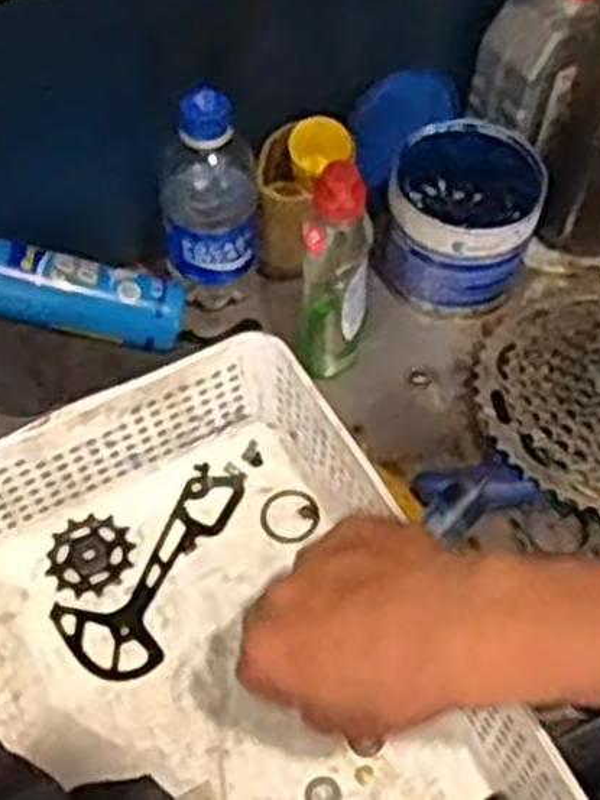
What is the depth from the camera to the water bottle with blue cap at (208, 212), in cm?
72.6
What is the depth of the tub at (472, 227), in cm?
76.7
